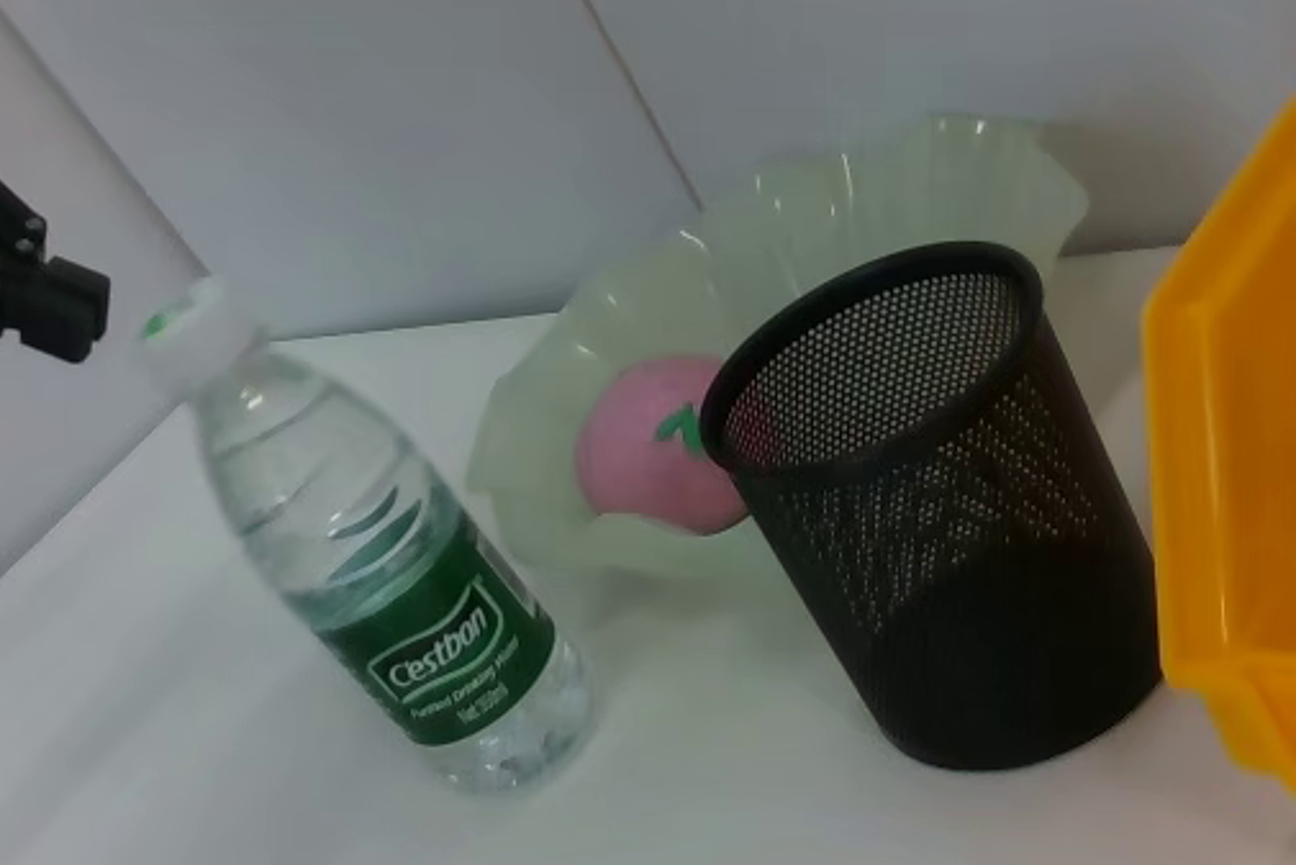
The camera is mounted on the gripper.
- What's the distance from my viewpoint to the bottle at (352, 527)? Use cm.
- 43.6 centimetres
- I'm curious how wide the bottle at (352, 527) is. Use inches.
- 2.3 inches
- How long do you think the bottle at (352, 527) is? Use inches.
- 7.1 inches
